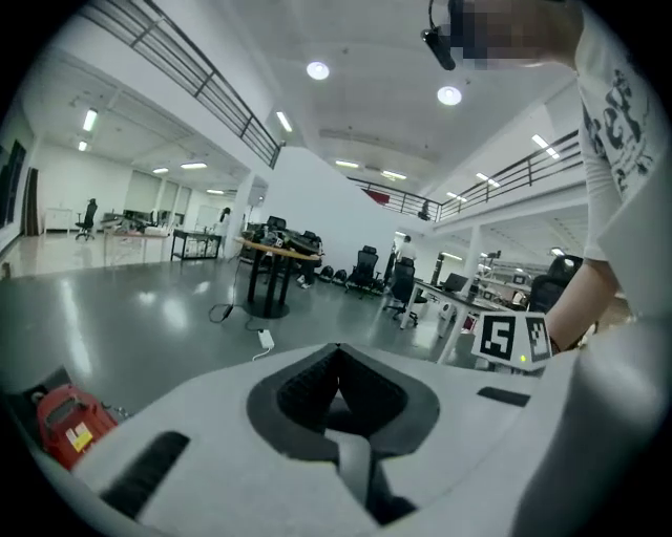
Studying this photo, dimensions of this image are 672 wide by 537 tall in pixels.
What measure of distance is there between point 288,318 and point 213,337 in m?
0.845

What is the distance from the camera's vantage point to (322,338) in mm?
1551

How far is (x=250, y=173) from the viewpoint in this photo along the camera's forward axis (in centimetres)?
357.3

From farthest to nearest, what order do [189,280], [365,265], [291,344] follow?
[365,265] → [189,280] → [291,344]

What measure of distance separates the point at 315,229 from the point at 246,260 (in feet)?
6.734

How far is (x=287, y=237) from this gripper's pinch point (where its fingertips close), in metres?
1.599

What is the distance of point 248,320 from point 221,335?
1.201 feet

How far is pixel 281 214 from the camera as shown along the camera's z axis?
14.369ft

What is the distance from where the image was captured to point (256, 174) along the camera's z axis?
380.6 cm

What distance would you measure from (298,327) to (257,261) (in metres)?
0.935

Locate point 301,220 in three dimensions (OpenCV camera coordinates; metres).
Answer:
(-0.966, -1.326, 4.340)

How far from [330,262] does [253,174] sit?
127.70 inches

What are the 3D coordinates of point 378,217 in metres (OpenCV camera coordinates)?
(1.188, -1.402, 4.260)

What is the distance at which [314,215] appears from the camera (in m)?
4.311

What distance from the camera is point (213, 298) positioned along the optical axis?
5.324 feet

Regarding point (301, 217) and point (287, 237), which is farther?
point (301, 217)

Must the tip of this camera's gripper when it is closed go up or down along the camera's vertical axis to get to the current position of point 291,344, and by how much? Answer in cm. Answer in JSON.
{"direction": "down", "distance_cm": 63.7}

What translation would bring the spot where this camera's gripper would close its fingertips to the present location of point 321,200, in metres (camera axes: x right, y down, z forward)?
(-0.410, -1.942, 4.170)

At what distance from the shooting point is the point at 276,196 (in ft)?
14.378

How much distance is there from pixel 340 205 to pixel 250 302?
3.476 m

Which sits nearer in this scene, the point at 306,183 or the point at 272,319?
the point at 272,319

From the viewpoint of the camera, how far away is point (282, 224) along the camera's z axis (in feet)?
8.677

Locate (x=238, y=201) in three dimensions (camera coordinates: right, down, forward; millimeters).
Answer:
(-2545, -1726, 3616)

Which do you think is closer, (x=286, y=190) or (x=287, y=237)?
(x=287, y=237)

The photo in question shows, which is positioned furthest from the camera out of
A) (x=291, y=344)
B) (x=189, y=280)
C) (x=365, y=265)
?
(x=365, y=265)

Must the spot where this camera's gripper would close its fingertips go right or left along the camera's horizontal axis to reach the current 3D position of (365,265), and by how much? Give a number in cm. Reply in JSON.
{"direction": "right", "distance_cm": 72.8}

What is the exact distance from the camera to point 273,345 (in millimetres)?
1202
